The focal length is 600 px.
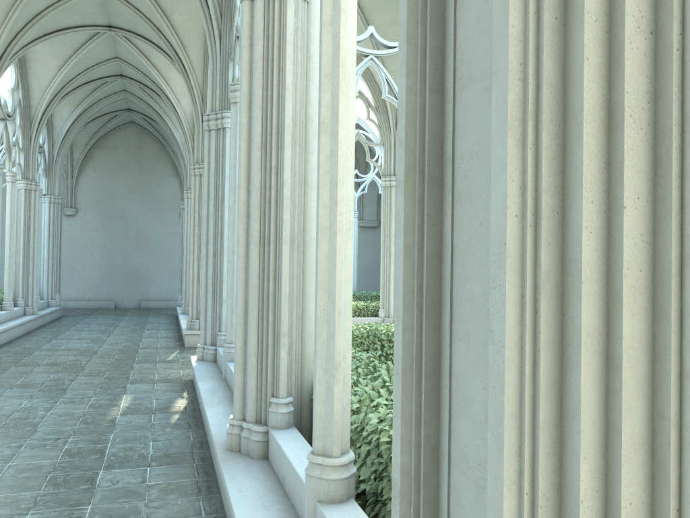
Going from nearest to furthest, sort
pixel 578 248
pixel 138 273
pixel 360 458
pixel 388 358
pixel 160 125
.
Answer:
pixel 578 248 < pixel 360 458 < pixel 388 358 < pixel 160 125 < pixel 138 273

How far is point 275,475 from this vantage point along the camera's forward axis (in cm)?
401

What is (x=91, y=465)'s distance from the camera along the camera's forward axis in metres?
5.22

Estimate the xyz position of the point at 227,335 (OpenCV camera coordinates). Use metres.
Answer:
(-1.47, 0.96, 7.47)

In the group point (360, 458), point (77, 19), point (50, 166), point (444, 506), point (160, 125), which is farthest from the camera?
point (160, 125)

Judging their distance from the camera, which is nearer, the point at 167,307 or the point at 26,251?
the point at 26,251

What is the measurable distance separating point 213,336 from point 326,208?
629cm

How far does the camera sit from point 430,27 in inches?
50.5

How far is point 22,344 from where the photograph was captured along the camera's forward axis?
516 inches

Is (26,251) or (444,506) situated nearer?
(444,506)

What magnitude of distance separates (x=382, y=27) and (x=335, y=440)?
12.2 m

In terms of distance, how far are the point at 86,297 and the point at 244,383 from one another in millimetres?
22193

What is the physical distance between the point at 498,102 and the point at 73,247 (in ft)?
85.3

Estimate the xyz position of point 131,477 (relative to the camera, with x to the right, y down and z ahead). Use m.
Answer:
(-1.77, 1.81, 4.95)

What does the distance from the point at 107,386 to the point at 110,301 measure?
56.6 ft

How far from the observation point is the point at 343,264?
3057 millimetres

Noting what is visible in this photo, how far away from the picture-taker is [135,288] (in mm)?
25029

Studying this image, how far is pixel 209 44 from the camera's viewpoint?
9.08m

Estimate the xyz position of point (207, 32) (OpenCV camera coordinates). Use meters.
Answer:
(-2.09, -3.43, 9.08)

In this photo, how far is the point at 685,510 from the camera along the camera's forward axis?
804 millimetres

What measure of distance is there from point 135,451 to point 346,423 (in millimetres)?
3375

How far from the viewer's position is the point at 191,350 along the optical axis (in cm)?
1259

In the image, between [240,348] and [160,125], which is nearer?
[240,348]
